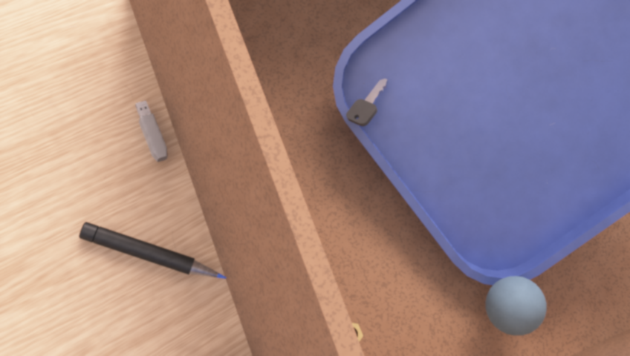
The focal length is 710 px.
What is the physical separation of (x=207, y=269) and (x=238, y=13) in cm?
21.8

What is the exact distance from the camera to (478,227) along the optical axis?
0.555 meters

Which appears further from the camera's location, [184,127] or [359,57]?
[359,57]

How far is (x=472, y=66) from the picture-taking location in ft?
1.771

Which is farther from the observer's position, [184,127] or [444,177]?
[444,177]

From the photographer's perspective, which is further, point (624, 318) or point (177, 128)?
point (624, 318)

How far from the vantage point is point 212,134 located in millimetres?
443

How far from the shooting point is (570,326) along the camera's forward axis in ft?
1.891

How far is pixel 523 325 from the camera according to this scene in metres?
0.500

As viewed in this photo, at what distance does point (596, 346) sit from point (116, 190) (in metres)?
0.388

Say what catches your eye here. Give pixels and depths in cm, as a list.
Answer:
- plug (151, 132): 51.9 cm
- ball (515, 305): 49.8 cm
- key (366, 106): 52.2 cm
- marker (145, 251): 48.9 cm

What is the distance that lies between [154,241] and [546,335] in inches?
12.39

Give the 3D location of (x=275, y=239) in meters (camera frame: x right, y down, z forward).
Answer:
(-0.021, 0.033, 0.384)

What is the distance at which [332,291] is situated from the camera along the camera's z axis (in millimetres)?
351

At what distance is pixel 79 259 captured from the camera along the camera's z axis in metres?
0.487

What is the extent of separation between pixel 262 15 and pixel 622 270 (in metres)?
0.375

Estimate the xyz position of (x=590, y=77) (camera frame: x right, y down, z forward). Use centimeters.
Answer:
(20.7, -7.6, 53.5)

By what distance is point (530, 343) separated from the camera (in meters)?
0.561
